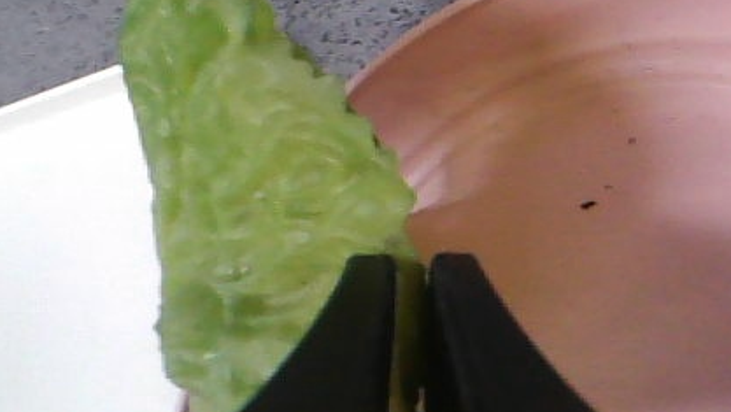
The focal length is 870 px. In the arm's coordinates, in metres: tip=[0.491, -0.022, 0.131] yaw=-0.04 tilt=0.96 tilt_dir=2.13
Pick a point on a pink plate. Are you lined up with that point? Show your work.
Pink plate: at (696, 146)
Going straight down, the gripper lands at: (629, 363)
Error right in the picture ≈ 0.019 m
Error up in the picture ≈ 0.041 m
Picture right, in the arm's axes = (cos(yaw), sin(yaw)) = (cos(-0.04), sin(-0.04)) = (0.999, -0.040)
Picture up, in the arm's axes = (-sin(yaw), cos(yaw)) = (0.040, 0.999)
Move = error right × picture right + error up × picture up = 0.019 × (0.999, -0.040) + 0.041 × (0.040, 0.999) = (0.021, 0.040) m
Goal = tip + move = (0.491, -0.022) + (0.021, 0.040) = (0.512, 0.018) m
Length of the move = √(0.021² + 0.040²) = 0.045 m
Lined up (within 0.02 m)? 0.045 ≥ 0.02, so no
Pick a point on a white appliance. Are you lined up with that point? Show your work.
White appliance: at (14, 400)
Going straight down, the gripper lands at: (629, 363)
Error right in the picture ≈ -0.217 m
Error up in the picture ≈ -0.002 m
Picture right, in the arm's axes = (cos(yaw), sin(yaw)) = (cos(-0.04), sin(-0.04)) = (0.999, -0.040)
Picture up, in the arm's axes = (-sin(yaw), cos(yaw)) = (0.040, 0.999)
Move = error right × picture right + error up × picture up = -0.217 × (0.999, -0.040) + (-0.002) × (0.040, 0.999) = (-0.217, 0.007) m
Goal = tip + move = (0.491, -0.022) + (-0.217, 0.007) = (0.274, -0.015) m
Length of the move = √((-0.217)² + 0.007²) = 0.217 m
Lined up (within 0.02 m)? 0.217 ≥ 0.02, so no
